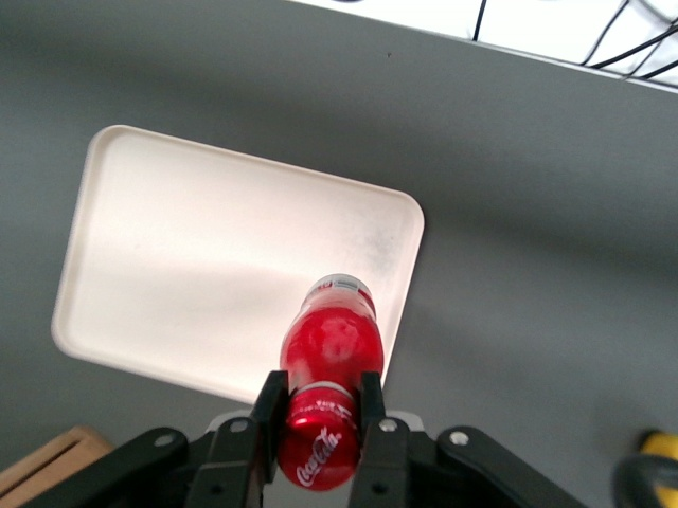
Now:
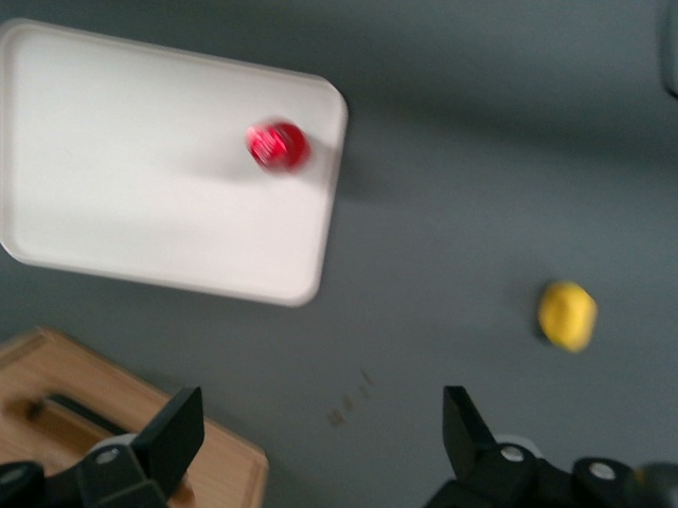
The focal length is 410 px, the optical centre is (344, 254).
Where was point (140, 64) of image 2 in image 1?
[221, 166]
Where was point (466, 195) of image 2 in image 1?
[550, 322]
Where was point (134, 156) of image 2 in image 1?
[201, 255]
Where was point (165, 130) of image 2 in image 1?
[236, 232]
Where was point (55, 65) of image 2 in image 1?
[140, 163]
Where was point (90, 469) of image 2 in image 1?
on the gripper
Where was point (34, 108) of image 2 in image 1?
[112, 202]
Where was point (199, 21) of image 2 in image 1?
[284, 130]
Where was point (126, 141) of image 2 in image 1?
[195, 240]
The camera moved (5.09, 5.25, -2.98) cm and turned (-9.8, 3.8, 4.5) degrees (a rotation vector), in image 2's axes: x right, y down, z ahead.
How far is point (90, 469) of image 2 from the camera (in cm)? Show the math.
Same point in image 1: it moves with the camera, so can't triangulate
Estimated depth: about 9.2 cm
